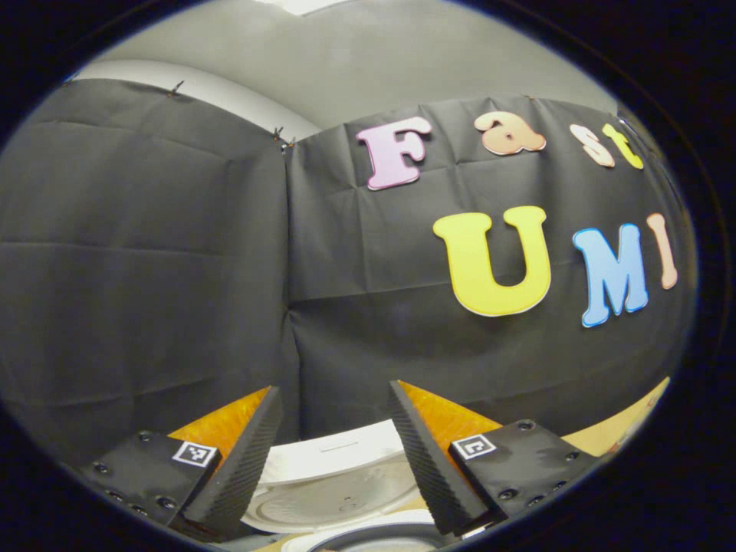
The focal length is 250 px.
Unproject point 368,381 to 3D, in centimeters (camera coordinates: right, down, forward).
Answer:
(1.2, 36.2, 68.2)

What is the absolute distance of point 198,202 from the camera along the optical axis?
1.902 feet

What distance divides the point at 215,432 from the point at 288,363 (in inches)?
29.78

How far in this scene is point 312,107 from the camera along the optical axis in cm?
209.9

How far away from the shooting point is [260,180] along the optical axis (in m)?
0.841

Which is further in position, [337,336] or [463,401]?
[337,336]

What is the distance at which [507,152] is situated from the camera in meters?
0.613

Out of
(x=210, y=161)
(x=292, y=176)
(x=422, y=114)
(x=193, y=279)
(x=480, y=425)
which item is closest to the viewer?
(x=480, y=425)

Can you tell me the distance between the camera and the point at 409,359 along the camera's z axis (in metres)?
0.657

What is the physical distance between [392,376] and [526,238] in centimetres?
58.6

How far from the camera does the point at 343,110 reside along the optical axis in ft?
7.125

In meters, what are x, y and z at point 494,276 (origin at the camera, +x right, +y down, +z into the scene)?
(0.348, 0.000, 0.610)

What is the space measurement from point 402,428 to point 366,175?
2.936ft

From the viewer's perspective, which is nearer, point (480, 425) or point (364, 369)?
point (480, 425)

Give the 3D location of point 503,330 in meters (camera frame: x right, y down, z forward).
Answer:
(0.374, 0.163, 0.579)

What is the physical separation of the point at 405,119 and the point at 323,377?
1.139 m

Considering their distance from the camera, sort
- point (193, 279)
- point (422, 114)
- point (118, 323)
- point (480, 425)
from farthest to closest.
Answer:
point (422, 114) → point (193, 279) → point (118, 323) → point (480, 425)

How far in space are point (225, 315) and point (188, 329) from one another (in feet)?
0.420

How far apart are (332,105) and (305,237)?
231.3 cm

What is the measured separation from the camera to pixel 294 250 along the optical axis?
888 mm

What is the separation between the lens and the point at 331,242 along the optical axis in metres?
0.844

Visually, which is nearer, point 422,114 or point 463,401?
point 463,401

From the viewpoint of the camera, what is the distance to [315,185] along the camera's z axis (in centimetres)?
93.7
